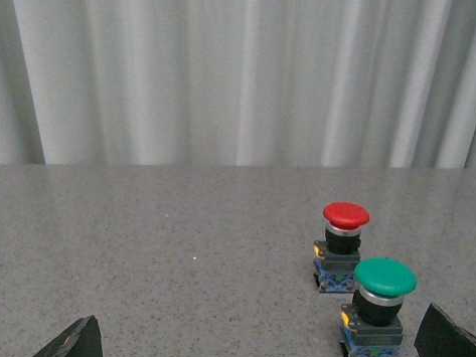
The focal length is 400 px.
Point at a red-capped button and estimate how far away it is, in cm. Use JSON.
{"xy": [344, 215], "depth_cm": 33.7}
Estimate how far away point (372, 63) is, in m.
0.612
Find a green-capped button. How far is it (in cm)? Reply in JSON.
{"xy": [387, 278], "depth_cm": 25.8}
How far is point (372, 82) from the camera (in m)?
0.629
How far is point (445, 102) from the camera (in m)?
0.641
